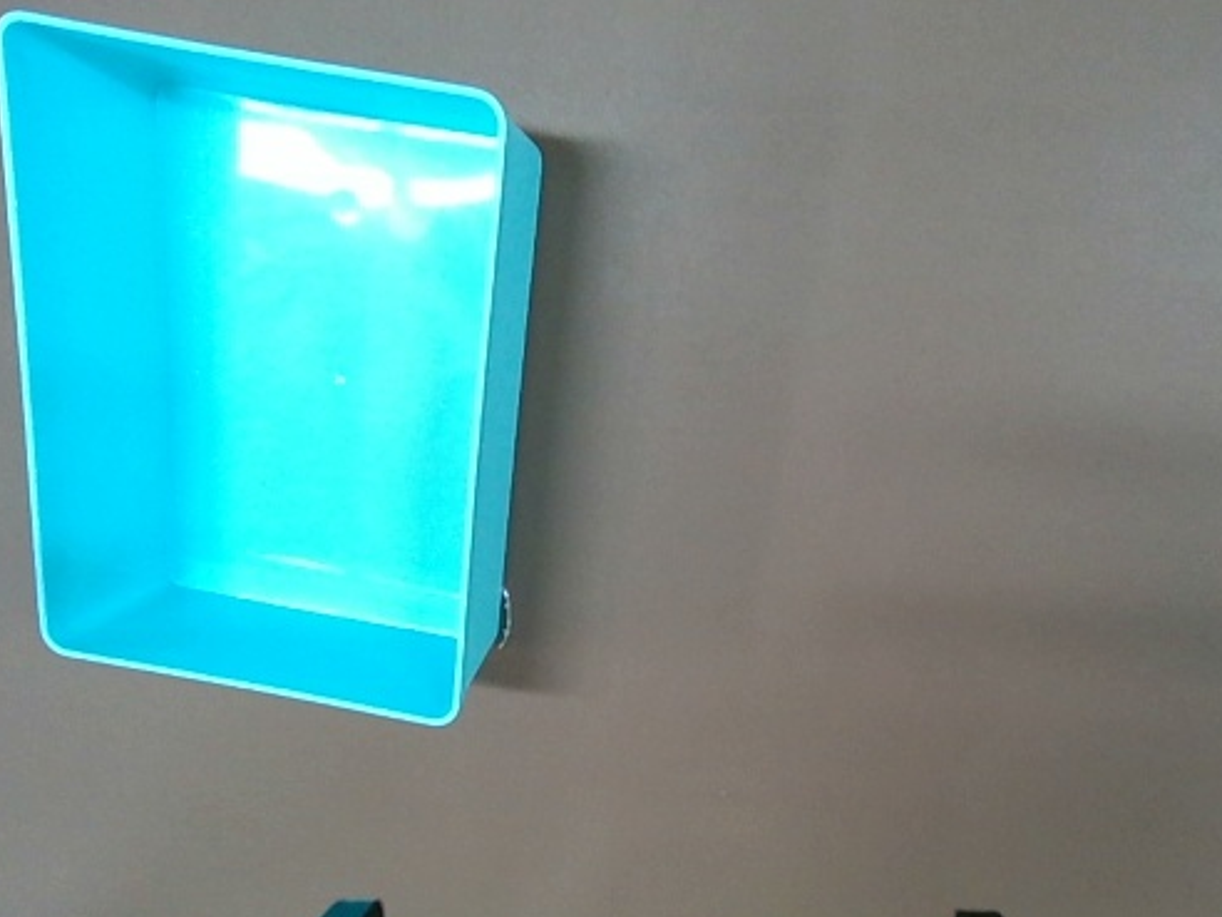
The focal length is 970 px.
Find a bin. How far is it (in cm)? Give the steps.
Position in the image: (485, 364)
Edge pixels: (21, 349), (520, 396)
Span in the image = √((520 - 21)² + (396 - 349)²) = 501 px
True span ≈ 25.6 cm
Distance from the camera = focal length · true span / span in the image = 970 · 25.6 / 501 = 49.6 cm
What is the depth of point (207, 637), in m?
0.570
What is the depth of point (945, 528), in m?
0.579
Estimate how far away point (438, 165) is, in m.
0.536
